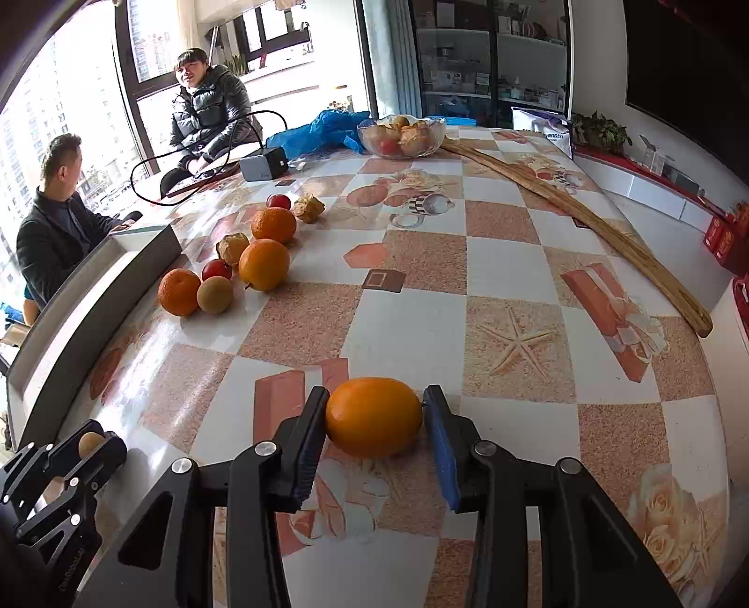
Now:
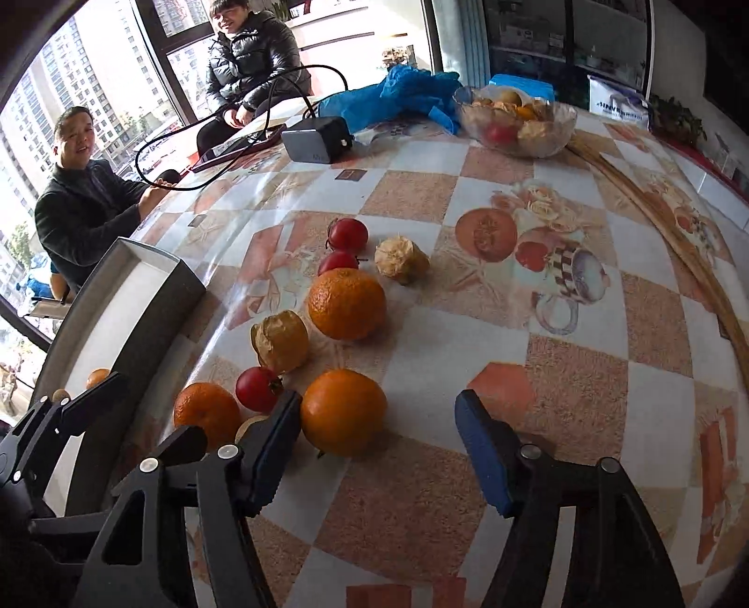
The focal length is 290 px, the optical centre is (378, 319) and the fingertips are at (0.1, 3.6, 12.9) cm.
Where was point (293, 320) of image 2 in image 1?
[242, 237]
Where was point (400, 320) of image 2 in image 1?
[305, 237]
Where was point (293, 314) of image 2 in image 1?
[242, 234]
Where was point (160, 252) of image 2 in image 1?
[149, 230]
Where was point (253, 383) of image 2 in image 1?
[213, 266]
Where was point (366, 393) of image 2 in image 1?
[276, 245]
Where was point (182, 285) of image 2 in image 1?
[166, 243]
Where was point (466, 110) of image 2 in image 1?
[362, 132]
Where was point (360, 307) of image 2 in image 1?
[278, 222]
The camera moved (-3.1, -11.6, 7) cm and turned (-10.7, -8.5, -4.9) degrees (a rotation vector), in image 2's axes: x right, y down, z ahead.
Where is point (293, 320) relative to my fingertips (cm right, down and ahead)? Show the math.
Same point in image 1: (242, 237)
Lens distortion: too large to triangulate
Estimated depth ~ 13.9 cm
Right of the camera = (x - centre x) * depth / focal length = (293 - 378) * 13.9 / 290 = -4.1 cm
Down from the camera = (y - centre y) * depth / focal length = (320 - 319) * 13.9 / 290 = 0.0 cm
From the fingertips = (right, down, depth) - fingertips = (-4.1, 0.0, 13.9) - (0.1, 3.6, 12.9) = (-4.2, -3.6, 1.0) cm
Between the fingers? no
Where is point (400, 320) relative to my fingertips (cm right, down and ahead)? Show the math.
Same point in image 1: (305, 237)
Lens distortion: small
Without the rotation = (305, 237) rotated by (10.7, 8.5, 4.9) degrees = (356, 173)
Disparity in y = 173 - 320 = -147 px
Pixels from centre = 173 - 319 = -146 px
Depth = (focal length * move down - pixels from centre * move ahead) / disparity = (290 * (-11.6) - (-146) * 7) / (-147) = (-3364 - (-1022)) / (-147) = -2342 / (-147) = 15.9 cm
Right of the camera = (x - centre x) * depth / focal length = (400 - 378) * 15.9 / 290 = 1.2 cm
Down from the camera = (y - centre y) * depth / focal length = (320 - 319) * 15.9 / 290 = 0.1 cm
From the fingertips = (right, down, depth) - fingertips = (1.2, 0.1, 15.9) - (0.1, 3.6, 12.9) = (1.1, -3.5, 3.0) cm
Between the fingers? no
